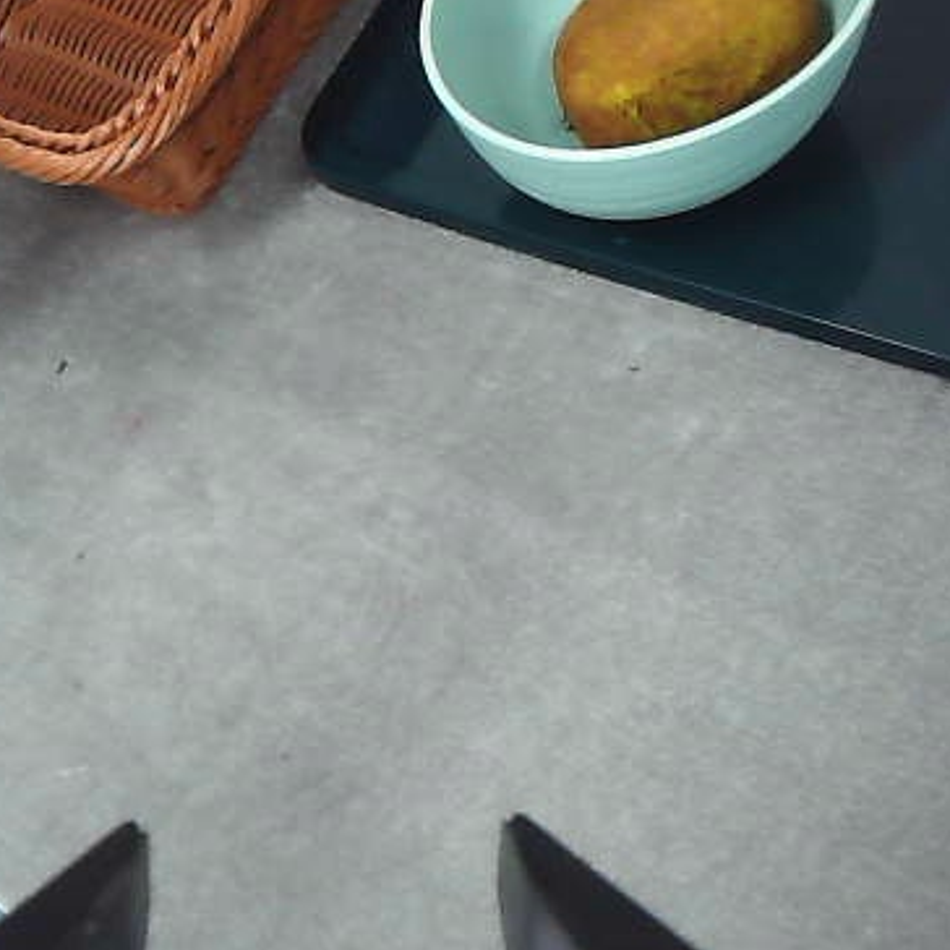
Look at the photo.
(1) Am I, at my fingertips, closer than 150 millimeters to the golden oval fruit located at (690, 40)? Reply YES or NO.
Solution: NO.
